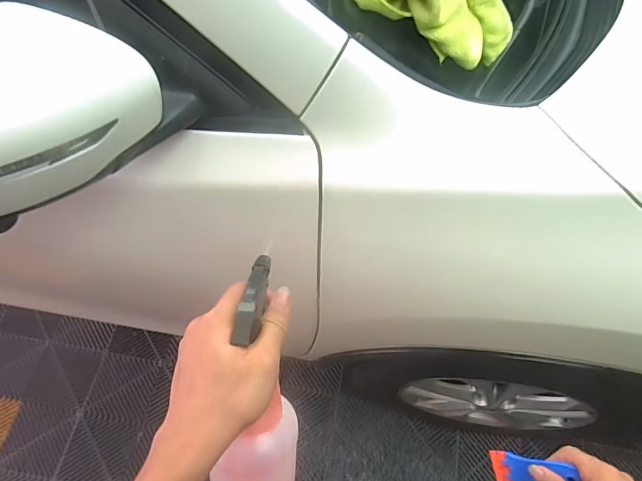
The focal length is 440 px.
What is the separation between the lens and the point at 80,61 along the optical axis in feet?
1.396

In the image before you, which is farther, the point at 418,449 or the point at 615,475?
the point at 418,449

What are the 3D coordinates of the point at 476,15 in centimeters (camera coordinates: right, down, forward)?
(18.6, -26.7, 54.7)

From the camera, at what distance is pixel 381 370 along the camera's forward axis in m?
1.415

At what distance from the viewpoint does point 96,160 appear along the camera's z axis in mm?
470

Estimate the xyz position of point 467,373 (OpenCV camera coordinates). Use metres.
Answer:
(0.431, 0.394, 1.276)

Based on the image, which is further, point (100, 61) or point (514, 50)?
point (514, 50)

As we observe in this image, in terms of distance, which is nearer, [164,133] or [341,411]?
[164,133]

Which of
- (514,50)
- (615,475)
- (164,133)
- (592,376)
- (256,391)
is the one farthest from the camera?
(592,376)

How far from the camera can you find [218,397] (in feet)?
1.034

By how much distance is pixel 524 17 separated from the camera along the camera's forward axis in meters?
0.613

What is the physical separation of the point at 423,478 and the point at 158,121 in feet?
4.164

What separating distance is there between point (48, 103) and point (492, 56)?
499 mm

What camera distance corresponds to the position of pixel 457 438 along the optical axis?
1.353m

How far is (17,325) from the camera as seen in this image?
1.531m

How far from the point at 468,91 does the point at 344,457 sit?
1150mm

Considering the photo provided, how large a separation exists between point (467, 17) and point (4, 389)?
1.704 m

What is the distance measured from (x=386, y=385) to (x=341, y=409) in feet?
0.530

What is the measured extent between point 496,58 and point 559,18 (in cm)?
21.3

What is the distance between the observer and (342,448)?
4.390 ft

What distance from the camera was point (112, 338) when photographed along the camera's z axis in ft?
4.900

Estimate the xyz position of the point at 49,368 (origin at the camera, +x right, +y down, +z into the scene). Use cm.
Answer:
(-88.0, 41.9, 143.7)

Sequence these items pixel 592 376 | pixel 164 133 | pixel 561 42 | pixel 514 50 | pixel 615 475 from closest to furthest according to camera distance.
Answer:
pixel 615 475
pixel 164 133
pixel 514 50
pixel 561 42
pixel 592 376
